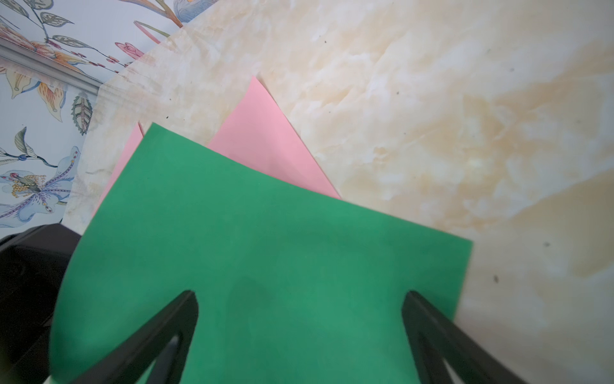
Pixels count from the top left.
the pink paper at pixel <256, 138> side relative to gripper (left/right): left
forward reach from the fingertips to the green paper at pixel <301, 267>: 3.0 centimeters
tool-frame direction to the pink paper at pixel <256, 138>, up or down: up
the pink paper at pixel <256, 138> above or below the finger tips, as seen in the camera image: above
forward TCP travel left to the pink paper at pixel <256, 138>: 10.9 centimeters
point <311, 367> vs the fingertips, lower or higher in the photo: lower
